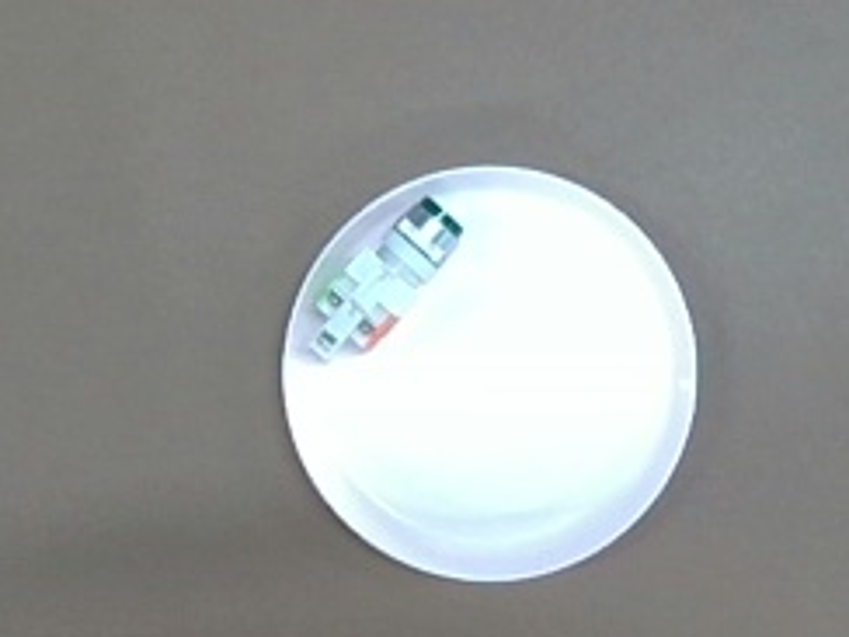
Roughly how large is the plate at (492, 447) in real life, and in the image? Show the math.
Physical size ≈ 18.3 cm
Edges: (488, 168), (488, 579)
Apparent size = 579 − 168 = 411 px
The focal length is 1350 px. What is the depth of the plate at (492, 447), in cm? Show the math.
Distance from the camera = focal length × physical size ÷ apparent size = 1350 × 18.3 ÷ 411 = 60.1 cm
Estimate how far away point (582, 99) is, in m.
0.60
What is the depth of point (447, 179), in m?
0.59
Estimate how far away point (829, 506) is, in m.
0.62
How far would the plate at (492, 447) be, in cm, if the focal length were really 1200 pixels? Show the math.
Distance from the camera = focal length × physical size ÷ apparent size = 1200 × 18.3 ÷ 411 = 53.4 cm
